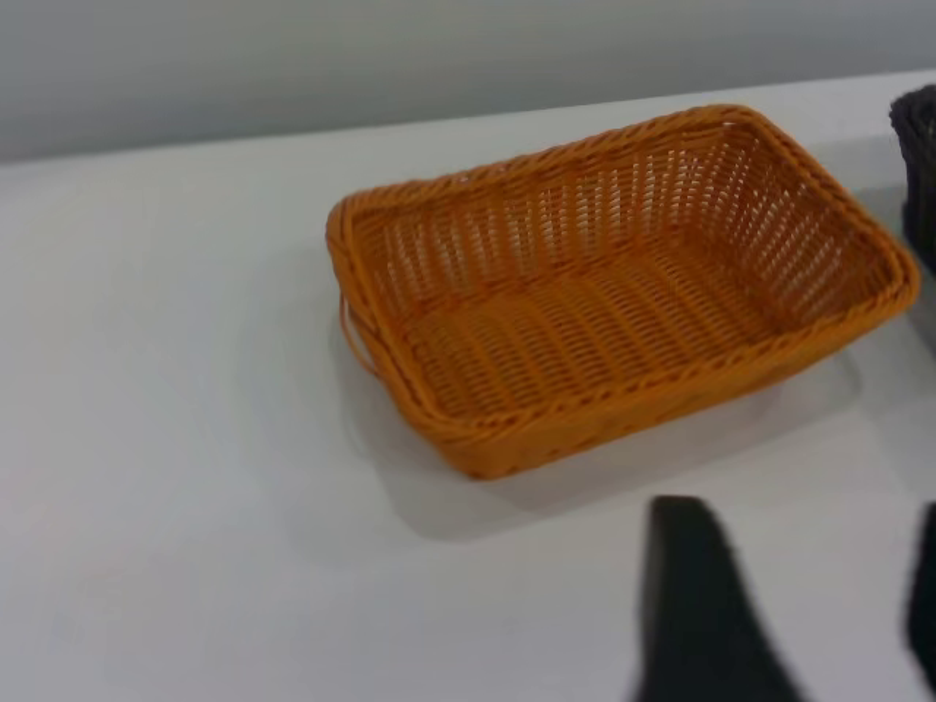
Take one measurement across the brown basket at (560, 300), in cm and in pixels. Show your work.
Physical size ≈ 29.9 cm
Opposite edges: (368, 350), (875, 223)
Size in the image = sqrt((875 - 368)^2 + (350 - 223)^2) = 523 px
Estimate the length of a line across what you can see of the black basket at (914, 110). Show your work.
Physical size ≈ 10.0 cm
Opposite edges: (913, 92), (913, 246)
Size in the image = 246 - 92 = 154 px
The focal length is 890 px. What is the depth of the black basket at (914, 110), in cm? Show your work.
Distance from the camera = focal length * physical size / size in the image = 890 * 10.0 / 154 = 57.8 cm
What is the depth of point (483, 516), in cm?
50.6
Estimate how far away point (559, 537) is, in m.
0.497
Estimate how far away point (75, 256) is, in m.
0.643
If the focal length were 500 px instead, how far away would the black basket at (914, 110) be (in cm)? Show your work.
Distance from the camera = focal length * physical size / size in the image = 500 * 10.0 / 154 = 32.5 cm
